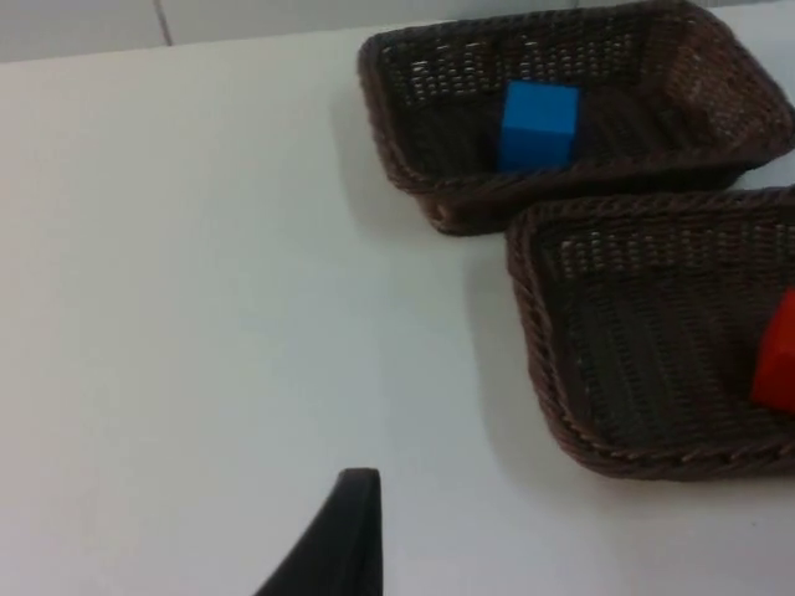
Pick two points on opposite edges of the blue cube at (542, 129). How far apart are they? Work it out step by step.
True span ~ 5.0 cm
Opposite edges: (502, 124), (574, 133)
Apparent span = sqrt((574 - 502)**2 + (133 - 124)**2) = 73 px
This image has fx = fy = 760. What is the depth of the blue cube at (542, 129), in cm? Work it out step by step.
Depth = focal length * true span / apparent span = 760 * 5.0 / 73 = 52.1 cm
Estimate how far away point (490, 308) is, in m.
0.51
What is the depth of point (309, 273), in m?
0.53
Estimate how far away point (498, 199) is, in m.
0.50
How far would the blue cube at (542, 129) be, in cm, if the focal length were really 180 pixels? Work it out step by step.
Depth = focal length * true span / apparent span = 180 * 5.0 / 73 = 12.3 cm
